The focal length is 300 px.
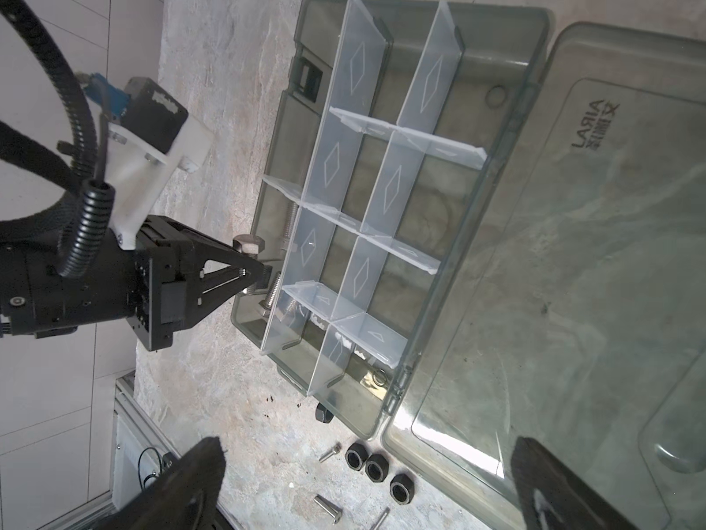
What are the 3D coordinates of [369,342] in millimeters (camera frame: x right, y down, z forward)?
(14, 60, 242)

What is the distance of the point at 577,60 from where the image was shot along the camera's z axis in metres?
0.195

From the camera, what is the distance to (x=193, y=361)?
47.7 centimetres

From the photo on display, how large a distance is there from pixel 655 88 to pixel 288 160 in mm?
269

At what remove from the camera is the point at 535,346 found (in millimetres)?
212

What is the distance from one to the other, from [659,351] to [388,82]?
0.276 metres

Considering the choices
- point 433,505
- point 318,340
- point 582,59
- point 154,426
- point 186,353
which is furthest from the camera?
point 154,426

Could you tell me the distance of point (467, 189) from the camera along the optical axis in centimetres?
23.6

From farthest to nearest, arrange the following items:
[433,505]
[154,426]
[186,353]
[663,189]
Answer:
[154,426]
[186,353]
[433,505]
[663,189]

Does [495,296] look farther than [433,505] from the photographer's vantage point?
No

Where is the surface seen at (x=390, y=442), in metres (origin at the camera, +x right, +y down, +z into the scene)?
(0.037, 0.165, 0.284)

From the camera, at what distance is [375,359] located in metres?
0.291

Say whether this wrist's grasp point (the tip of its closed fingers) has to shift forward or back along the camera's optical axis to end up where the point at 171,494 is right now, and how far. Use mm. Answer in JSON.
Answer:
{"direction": "back", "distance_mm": 21}

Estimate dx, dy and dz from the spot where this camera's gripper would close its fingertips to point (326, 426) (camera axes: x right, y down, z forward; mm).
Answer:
(-33, 118, 241)

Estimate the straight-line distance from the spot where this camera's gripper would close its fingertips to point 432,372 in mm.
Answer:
184

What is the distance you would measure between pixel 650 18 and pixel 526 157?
88 millimetres

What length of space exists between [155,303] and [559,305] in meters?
0.294

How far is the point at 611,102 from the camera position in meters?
0.186

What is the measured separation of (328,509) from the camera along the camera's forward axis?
0.332 metres

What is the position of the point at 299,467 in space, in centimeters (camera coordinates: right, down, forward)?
(-6.5, 23.4, 35.6)

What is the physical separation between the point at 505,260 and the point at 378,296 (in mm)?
117

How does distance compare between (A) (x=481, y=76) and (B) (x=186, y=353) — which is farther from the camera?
(B) (x=186, y=353)

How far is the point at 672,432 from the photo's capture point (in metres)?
0.171

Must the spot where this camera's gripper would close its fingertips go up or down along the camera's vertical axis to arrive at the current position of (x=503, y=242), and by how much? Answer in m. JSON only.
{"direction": "up", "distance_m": 0.071}

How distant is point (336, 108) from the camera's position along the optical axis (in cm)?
23.8

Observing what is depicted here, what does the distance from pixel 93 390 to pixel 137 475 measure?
7.47 inches

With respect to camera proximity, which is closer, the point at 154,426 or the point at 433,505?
the point at 433,505
